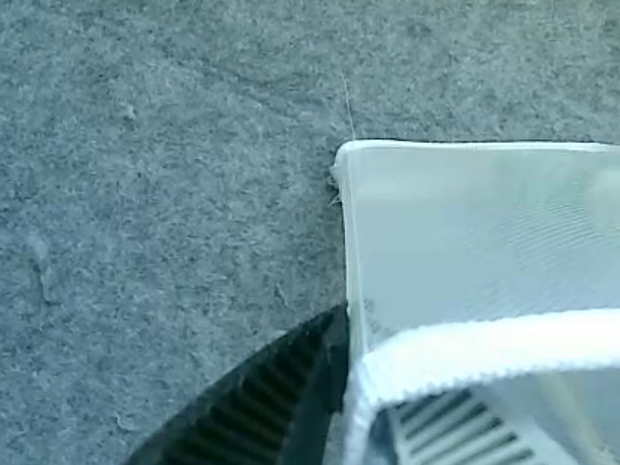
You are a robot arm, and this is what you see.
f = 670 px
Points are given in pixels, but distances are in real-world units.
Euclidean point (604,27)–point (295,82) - 138 millimetres
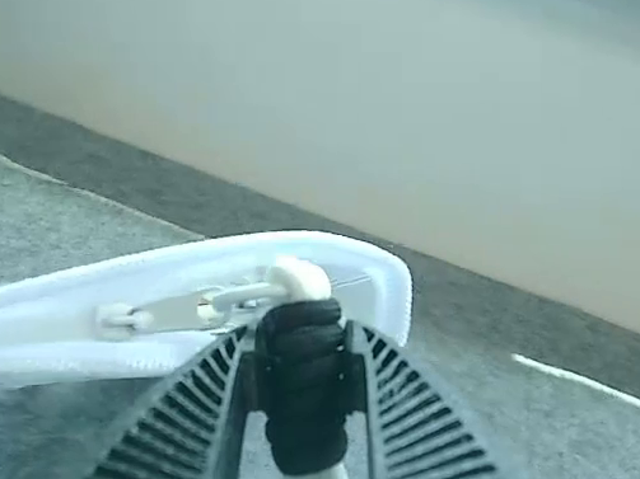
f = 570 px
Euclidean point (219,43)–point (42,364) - 338 millimetres
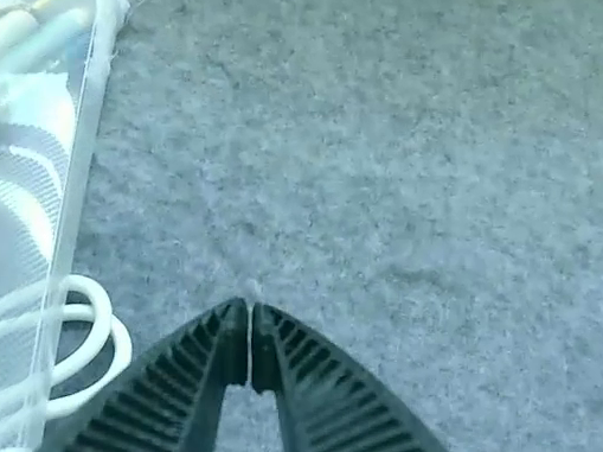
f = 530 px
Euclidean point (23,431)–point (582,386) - 209 millimetres
